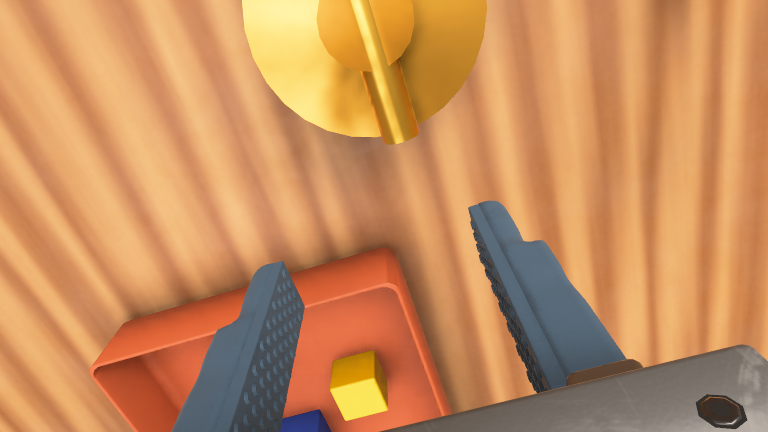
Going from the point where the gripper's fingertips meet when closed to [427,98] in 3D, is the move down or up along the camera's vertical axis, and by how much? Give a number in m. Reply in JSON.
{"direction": "up", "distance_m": 0.064}

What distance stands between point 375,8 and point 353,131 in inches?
2.06

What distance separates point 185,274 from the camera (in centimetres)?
34.2

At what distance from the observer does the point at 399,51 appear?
0.18 meters

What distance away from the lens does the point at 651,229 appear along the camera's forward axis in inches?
13.33

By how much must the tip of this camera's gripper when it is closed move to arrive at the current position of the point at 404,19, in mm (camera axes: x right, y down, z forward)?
(8, -86, 18)

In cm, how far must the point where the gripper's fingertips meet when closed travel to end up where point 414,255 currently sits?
19.0

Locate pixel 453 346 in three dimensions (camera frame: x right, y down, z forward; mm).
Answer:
(57, 106, 380)

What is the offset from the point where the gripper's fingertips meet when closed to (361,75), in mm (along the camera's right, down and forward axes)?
(-9, -70, 33)

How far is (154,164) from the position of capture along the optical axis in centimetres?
30.5

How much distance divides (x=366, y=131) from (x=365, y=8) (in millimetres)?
52

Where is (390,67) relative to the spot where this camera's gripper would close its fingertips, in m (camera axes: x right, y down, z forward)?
(0.003, -0.071, 0.025)

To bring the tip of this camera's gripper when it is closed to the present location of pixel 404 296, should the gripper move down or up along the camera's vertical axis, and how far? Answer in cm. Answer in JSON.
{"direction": "down", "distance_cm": 3.9}

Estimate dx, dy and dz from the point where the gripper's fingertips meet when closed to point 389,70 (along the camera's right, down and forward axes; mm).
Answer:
(3, -70, 25)

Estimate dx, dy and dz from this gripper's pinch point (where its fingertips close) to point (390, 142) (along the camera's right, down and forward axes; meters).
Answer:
(0.003, -0.044, 0.039)

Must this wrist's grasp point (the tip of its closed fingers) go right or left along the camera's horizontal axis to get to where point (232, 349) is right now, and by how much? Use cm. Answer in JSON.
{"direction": "left", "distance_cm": 3.7}

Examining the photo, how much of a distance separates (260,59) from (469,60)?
85mm

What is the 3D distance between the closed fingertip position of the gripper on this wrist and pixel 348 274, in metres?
0.16

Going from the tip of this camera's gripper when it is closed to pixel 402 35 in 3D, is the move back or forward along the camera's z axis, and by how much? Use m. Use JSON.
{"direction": "forward", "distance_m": 0.020}

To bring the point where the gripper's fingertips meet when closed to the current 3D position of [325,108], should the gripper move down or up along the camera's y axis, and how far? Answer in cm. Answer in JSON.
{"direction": "up", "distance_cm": 6.0}
